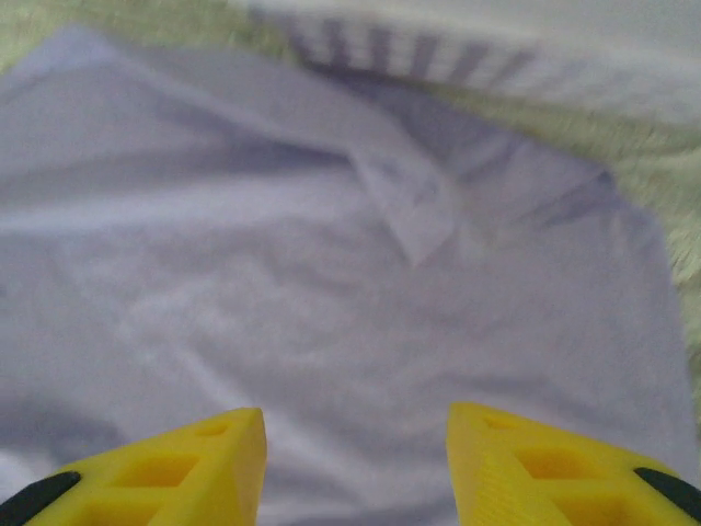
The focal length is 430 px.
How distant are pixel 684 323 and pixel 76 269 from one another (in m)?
0.276

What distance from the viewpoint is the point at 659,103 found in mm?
158

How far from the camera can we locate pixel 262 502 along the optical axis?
0.209 m

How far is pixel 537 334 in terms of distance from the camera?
0.622 feet

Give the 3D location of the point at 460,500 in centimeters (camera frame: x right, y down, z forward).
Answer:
(2.2, 4.7, 8.5)

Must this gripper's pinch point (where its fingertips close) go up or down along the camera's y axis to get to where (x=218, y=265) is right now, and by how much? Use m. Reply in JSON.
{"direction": "up", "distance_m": 0.034}

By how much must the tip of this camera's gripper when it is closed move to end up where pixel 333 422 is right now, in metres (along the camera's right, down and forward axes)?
(-0.010, 0.039, 0.108)

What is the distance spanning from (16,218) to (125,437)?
0.116 meters

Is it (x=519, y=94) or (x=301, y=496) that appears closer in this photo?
(x=519, y=94)

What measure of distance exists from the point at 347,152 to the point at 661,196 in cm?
13.4

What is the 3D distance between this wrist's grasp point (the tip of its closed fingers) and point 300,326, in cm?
10.5

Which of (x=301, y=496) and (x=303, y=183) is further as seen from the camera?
(x=301, y=496)

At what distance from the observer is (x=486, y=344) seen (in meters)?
0.192

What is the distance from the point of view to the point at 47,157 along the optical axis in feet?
0.629

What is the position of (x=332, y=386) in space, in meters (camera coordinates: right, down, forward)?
(-0.009, 0.057, 0.199)

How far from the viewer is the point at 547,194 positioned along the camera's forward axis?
181mm

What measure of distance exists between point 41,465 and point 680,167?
12.92 inches

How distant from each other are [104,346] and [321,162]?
135 millimetres

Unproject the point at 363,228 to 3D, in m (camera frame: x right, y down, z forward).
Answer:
(0.005, -0.015, 0.188)

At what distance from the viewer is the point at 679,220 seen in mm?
179

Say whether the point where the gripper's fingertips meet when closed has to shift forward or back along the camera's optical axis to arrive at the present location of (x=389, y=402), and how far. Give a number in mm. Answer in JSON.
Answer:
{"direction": "forward", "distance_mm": 105}

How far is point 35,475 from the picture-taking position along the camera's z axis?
21.4 cm

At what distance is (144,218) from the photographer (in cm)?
19.3

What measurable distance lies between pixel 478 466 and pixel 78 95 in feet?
0.698

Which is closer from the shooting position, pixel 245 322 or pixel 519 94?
pixel 519 94
